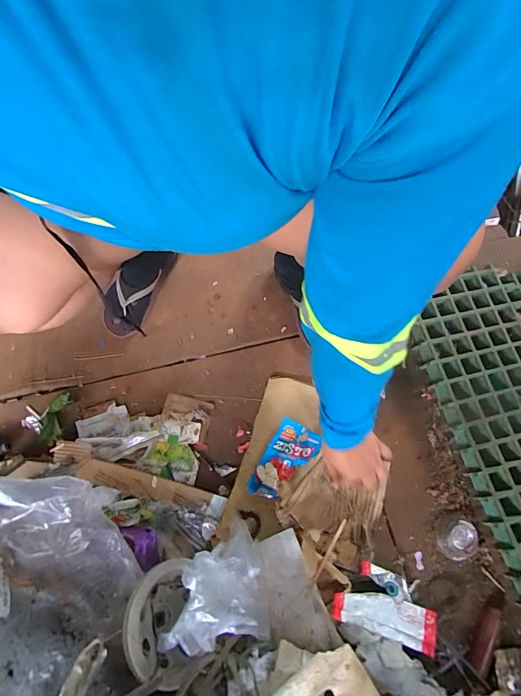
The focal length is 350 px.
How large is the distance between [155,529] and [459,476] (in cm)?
52.7

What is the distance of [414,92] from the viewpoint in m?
0.122

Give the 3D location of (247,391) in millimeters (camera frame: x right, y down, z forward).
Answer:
(-24, 83, 675)

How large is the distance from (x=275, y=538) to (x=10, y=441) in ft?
1.586

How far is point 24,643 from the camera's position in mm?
442

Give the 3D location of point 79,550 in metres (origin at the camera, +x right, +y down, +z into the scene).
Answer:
(-0.248, 0.277, 0.484)

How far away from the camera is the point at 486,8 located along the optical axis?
0.342ft

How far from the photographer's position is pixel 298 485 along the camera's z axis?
0.548m

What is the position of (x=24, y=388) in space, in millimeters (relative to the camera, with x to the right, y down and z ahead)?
(-438, 76, 657)

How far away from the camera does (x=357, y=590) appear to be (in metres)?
0.559

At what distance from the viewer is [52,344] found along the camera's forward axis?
68.7cm

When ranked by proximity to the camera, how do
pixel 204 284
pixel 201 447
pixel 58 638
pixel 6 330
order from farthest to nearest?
1. pixel 204 284
2. pixel 201 447
3. pixel 58 638
4. pixel 6 330

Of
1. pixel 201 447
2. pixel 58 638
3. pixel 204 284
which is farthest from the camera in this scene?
pixel 204 284

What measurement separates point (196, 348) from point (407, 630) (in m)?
0.574

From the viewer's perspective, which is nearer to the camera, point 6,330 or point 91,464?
point 6,330

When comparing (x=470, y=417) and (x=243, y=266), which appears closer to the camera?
(x=470, y=417)

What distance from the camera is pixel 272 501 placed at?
0.601 m

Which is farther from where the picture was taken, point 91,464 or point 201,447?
point 201,447

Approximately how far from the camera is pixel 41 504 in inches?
18.53

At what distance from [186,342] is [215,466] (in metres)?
0.242

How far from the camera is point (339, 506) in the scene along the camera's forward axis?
600 millimetres

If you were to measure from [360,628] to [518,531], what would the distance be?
29.1 cm

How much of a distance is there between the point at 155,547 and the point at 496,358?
663 mm
